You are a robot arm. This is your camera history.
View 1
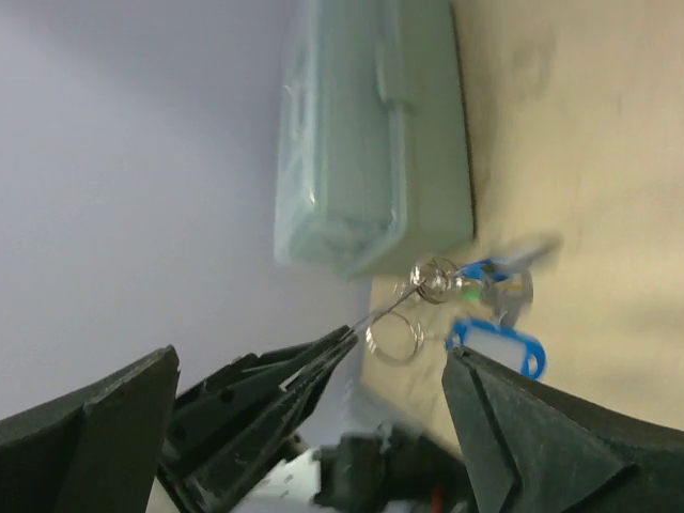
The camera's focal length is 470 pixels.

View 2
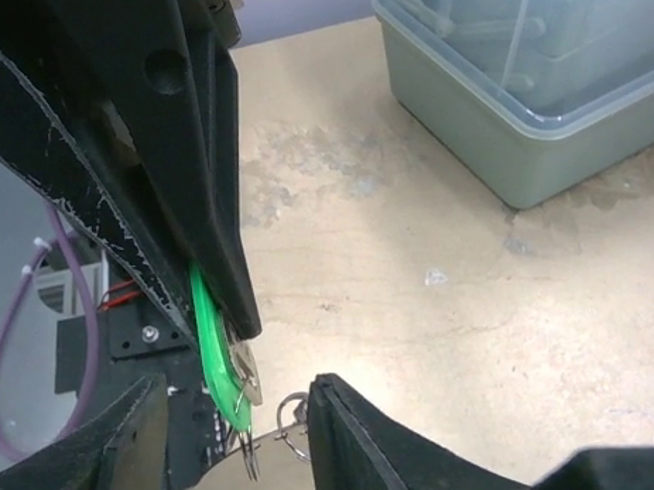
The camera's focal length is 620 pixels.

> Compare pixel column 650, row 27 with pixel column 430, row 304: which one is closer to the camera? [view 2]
pixel column 650, row 27
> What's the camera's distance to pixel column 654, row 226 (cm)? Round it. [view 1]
37cm
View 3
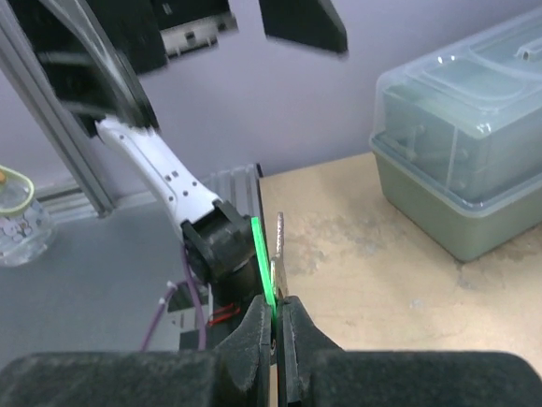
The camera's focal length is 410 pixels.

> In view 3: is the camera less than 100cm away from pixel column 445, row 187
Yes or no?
yes
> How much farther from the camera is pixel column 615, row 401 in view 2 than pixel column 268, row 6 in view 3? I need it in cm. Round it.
22cm
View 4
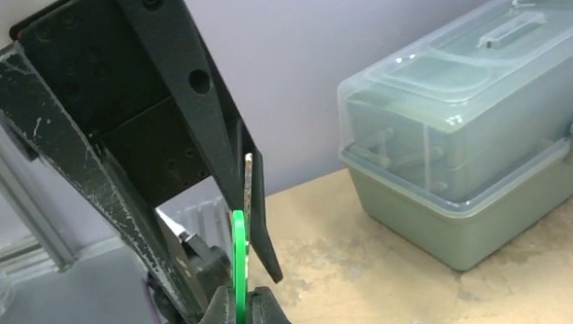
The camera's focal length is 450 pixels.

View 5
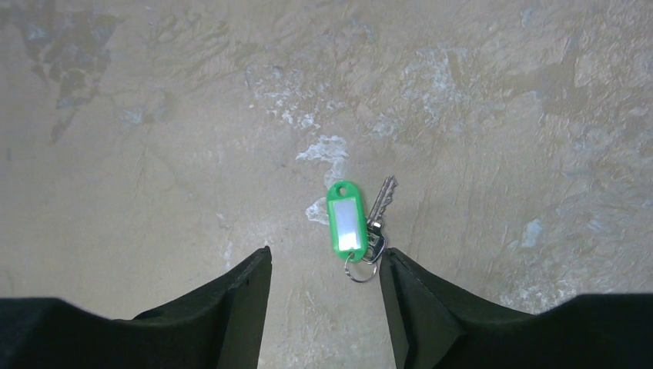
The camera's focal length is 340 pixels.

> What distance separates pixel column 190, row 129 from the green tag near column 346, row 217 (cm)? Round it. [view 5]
13cm
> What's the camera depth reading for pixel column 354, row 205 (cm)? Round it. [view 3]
67cm
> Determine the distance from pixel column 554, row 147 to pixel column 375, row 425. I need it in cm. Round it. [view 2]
39cm
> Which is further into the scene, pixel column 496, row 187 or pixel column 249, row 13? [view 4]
pixel column 249, row 13
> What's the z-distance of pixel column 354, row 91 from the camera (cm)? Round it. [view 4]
56cm
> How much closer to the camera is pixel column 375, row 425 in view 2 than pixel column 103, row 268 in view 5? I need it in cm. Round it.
16cm
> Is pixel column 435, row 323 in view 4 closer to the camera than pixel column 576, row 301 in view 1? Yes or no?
no
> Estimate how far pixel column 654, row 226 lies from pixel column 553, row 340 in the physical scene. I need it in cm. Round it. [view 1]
14cm
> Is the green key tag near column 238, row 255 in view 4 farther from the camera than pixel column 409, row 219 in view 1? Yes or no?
no
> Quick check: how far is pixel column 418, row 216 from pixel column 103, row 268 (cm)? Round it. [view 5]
24cm
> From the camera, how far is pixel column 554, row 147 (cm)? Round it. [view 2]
45cm
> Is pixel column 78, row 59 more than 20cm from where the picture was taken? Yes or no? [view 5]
yes
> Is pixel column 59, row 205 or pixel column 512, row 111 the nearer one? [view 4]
pixel column 512, row 111
